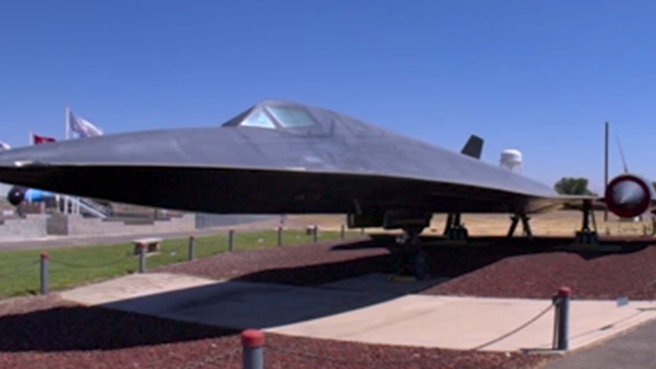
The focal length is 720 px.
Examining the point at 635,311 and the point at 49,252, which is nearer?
the point at 635,311

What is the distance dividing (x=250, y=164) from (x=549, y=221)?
4153cm

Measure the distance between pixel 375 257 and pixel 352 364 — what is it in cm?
1102

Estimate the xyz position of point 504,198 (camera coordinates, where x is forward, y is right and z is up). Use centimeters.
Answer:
(1705, 433, -34)

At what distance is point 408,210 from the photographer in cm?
1435

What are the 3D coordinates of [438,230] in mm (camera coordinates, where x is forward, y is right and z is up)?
(37230, 5895, -2421)

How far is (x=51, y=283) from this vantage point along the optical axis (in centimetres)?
1509

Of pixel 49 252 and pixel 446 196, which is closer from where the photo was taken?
pixel 446 196

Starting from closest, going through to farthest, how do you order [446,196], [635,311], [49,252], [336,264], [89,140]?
[89,140]
[635,311]
[446,196]
[336,264]
[49,252]

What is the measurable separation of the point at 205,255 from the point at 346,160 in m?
10.3

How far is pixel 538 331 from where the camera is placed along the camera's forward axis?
9313 mm

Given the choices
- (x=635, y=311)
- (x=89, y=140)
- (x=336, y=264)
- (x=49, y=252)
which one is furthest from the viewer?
(x=49, y=252)

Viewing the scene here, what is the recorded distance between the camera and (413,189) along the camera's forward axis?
1311 cm

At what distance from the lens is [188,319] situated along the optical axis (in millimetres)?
11103

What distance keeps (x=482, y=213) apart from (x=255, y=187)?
39.8 feet

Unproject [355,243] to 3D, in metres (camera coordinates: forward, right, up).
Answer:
(23.18, 0.99, -1.89)

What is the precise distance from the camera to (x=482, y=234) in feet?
97.1

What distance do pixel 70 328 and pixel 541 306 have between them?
7.12 m

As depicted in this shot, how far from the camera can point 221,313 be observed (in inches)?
453

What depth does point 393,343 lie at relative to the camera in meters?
8.89

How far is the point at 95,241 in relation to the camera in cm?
2911

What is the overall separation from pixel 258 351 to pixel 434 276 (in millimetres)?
10499

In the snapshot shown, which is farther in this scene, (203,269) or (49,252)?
(49,252)
